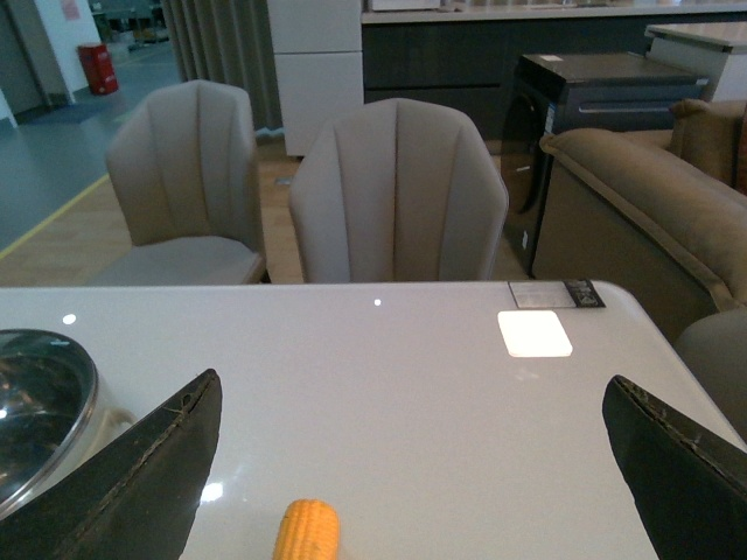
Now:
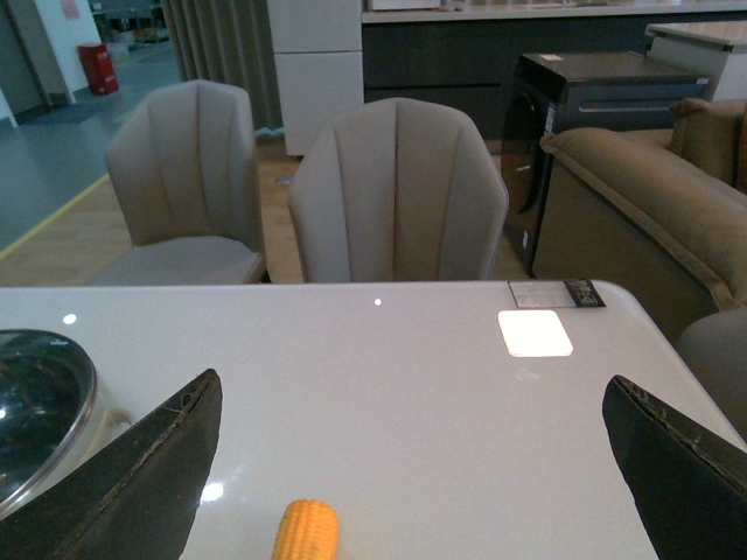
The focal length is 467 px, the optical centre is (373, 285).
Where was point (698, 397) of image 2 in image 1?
[698, 397]
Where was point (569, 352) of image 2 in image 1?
[568, 353]
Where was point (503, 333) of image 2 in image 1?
[503, 333]
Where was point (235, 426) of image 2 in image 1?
[235, 426]
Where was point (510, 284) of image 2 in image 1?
[510, 284]
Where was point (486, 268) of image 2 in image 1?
[485, 269]
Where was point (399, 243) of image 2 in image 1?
[399, 243]
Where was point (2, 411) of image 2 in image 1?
[3, 411]
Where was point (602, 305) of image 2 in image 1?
[602, 305]
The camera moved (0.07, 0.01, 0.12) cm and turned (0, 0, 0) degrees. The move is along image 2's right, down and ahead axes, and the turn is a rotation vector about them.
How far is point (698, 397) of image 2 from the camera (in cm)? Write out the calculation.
Same point in image 1: (698, 397)
Lens distortion: small
Without the rotation = (698, 397) rotated by (0, 0, 0) degrees = (698, 397)
Parallax in x = 698 - 698 = 0 px, too small to triangulate
Depth by eye ~ 57.0 cm
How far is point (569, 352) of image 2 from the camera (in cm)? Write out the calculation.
Same point in image 1: (568, 353)
Lens distortion: small
Without the rotation = (568, 353) rotated by (0, 0, 0) degrees = (568, 353)
Parallax in x = 568 - 569 = -1 px, too small to triangulate
Depth by eye ~ 64.6 cm
